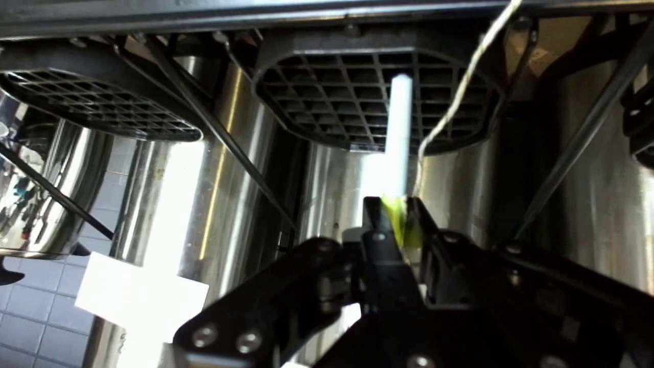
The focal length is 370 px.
What's the range from the camera to the point at x=565, y=208 (cm)? No need to be exact. Reply in plain English.

Seen from the camera, the point at x=565, y=208 lies at a depth of 24 cm.

which one is more distant the point at x=255, y=347 or the point at x=548, y=41
Reply in plain English.

Of the point at x=255, y=347 and the point at x=548, y=41, the camera is farther from the point at x=548, y=41.

In the actual world, the point at x=186, y=185 is how far from the pale whitish pen at x=399, y=133 (cm)? No need to be exact. Reply in plain English.

As the crow flies, the point at x=186, y=185 to the pale whitish pen at x=399, y=133 is 19 cm.

Looking at this photo, what's the depth of the pale whitish pen at x=399, y=133 (cm)? No need to be exact. Reply in plain English.

In this image, the depth of the pale whitish pen at x=399, y=133 is roughly 16 cm.

depth check: the point at x=296, y=319 vs the point at x=134, y=172, which is farther
Reply in plain English.

From the camera's viewpoint, the farther of the point at x=296, y=319 and the point at x=134, y=172 is the point at x=134, y=172.

